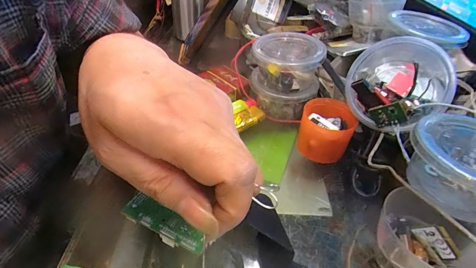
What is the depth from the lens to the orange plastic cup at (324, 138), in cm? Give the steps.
Edges: (327, 97), (327, 164)
True size across the view ≈ 6.7 cm
Size in the image = 164 − 97 = 67 px
Focal length ≈ 280 px
Distance from the camera = focal length × true size ÷ size in the image = 280 × 6.7 ÷ 67 = 28.0 cm
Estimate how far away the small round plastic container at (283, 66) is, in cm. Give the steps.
Edges: (249, 57), (326, 57)
True size across the view ≈ 8.8 cm
Size in the image = 326 − 249 = 77 px
Distance from the camera = focal length × true size ÷ size in the image = 280 × 8.8 ÷ 77 = 32.0 cm
